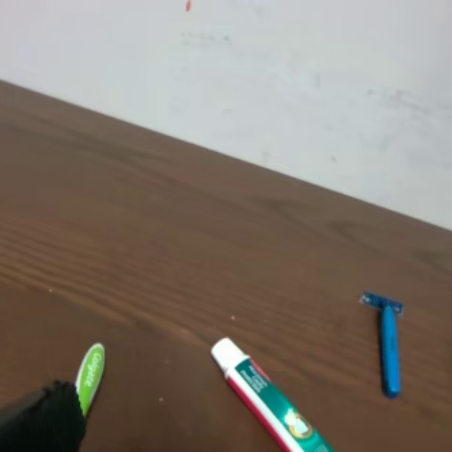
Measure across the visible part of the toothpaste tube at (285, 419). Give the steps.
Real span: about 2.1 cm
Edge pixels: (270, 434), (296, 410)
Apparent span = sqrt((296 - 270)^2 + (434 - 410)^2) = 35 px
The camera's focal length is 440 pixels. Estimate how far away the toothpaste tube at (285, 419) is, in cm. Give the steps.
Distance = focal length * real span / apparent span = 440 * 2.1 / 35 = 26.4 cm
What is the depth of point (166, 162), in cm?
54.4
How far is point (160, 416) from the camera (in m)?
0.264
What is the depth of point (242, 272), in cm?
40.6
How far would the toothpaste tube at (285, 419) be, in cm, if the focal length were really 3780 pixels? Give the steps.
Distance = focal length * real span / apparent span = 3780 * 2.1 / 35 = 226.8 cm
